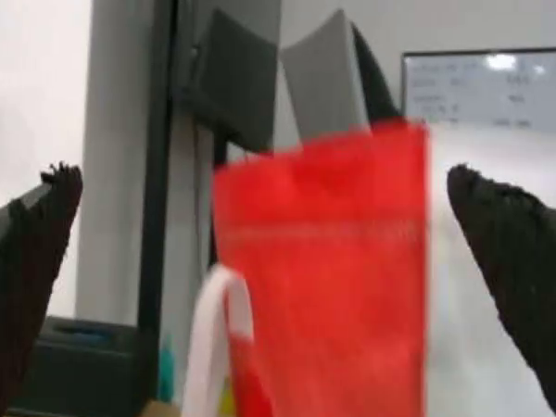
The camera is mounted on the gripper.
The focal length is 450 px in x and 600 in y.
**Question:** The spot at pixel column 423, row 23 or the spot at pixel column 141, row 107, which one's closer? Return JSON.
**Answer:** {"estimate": "spot at pixel column 141, row 107"}

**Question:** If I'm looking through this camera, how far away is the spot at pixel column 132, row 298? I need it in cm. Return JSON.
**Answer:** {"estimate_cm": 98.8}

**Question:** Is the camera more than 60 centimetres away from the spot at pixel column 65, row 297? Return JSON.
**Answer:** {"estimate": true}

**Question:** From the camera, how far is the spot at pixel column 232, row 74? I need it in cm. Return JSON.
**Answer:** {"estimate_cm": 98.9}

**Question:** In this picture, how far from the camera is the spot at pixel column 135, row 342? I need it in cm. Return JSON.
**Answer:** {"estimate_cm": 71.5}

